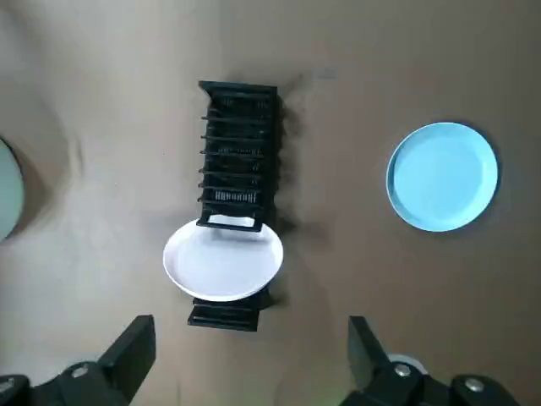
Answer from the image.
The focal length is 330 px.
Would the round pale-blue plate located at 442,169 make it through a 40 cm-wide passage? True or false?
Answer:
true
